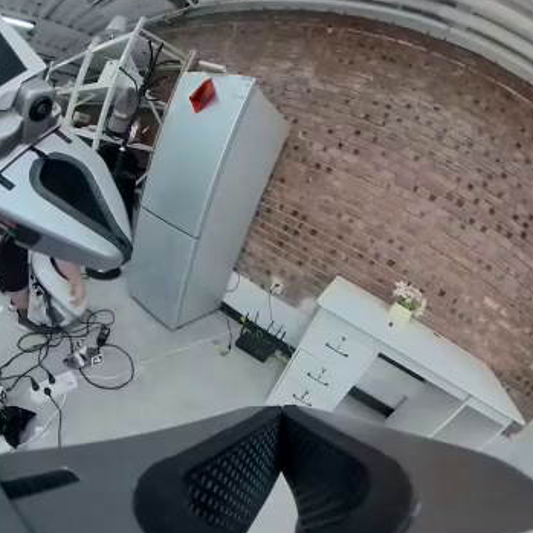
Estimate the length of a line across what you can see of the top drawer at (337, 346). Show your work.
Actual size ≈ 32.8 cm
Opposite edges: (310, 326), (365, 366)
Size in the image = √((365 − 310)² + (366 − 326)²) = 68 px
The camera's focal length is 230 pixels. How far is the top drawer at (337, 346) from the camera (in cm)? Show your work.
Depth = focal length × actual size / size in the image = 230 × 32.8 / 68 = 110.9 cm
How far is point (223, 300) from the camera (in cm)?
194.7
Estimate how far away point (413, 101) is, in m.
1.100
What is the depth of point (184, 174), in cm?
112.4
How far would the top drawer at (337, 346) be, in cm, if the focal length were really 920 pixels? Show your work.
Depth = focal length × actual size / size in the image = 920 × 32.8 / 68 = 443.8 cm
